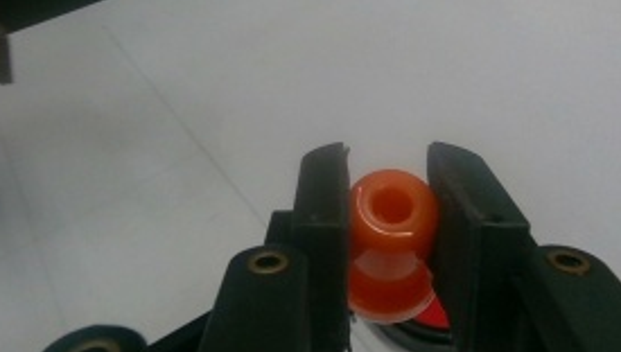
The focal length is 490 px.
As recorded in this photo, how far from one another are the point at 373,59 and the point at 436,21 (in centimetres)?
6.0

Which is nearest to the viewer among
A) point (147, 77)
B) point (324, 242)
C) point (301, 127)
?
point (324, 242)

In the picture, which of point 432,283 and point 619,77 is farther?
point 619,77

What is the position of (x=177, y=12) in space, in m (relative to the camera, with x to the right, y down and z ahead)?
(-0.106, -0.132, 0.397)

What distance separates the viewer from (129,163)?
0.28 metres

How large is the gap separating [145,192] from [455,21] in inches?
8.86

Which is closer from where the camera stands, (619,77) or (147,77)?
(619,77)

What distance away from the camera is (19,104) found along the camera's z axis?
340mm

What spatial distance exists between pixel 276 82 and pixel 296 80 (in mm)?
13

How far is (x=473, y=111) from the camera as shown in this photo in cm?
26.0

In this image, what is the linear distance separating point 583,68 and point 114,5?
0.37 meters

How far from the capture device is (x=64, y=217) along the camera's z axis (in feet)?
0.85

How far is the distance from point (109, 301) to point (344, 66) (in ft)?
0.61

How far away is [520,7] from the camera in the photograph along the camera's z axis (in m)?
0.32

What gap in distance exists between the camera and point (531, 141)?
0.779ft

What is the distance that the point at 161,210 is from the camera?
250mm

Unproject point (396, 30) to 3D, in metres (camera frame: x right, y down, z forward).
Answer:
(0.059, -0.099, 0.327)

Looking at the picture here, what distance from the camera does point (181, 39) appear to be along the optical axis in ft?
1.20

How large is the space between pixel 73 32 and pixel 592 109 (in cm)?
38.1

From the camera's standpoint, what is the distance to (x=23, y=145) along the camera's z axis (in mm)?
307

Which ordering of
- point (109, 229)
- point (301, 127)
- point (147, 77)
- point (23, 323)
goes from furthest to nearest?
point (147, 77) > point (301, 127) > point (109, 229) > point (23, 323)

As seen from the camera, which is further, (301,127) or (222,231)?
(301,127)

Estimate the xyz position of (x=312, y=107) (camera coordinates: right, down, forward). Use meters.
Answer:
(0.002, -0.040, 0.286)
